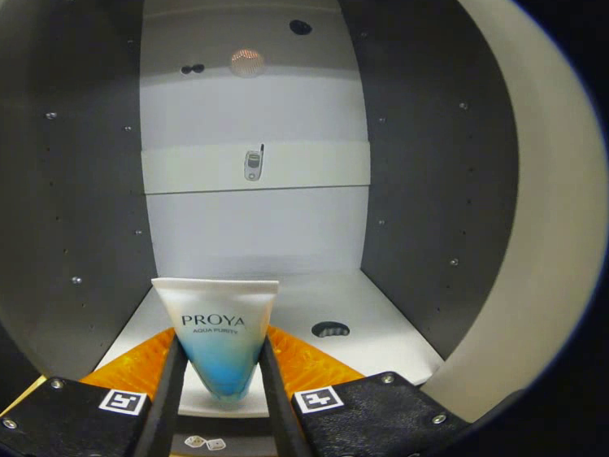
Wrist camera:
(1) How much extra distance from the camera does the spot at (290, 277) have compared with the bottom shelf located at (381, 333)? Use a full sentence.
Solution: The spot at (290, 277) is more remote from the camera than the bottom shelf located at (381, 333) by 4.9 inches.
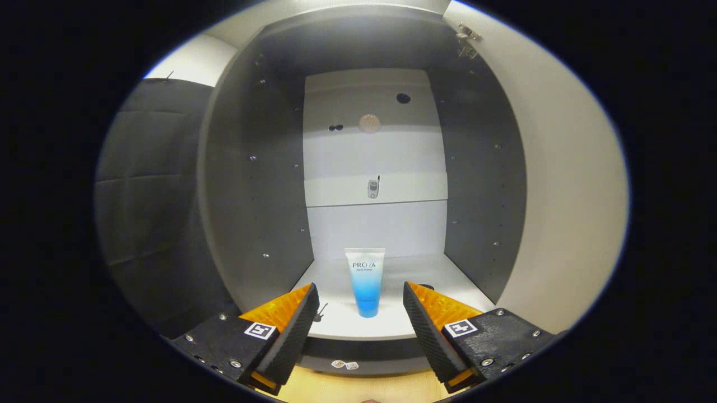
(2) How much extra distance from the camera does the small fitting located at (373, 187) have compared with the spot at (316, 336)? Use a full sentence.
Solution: The small fitting located at (373, 187) is more remote from the camera than the spot at (316, 336) by 8.4 inches.
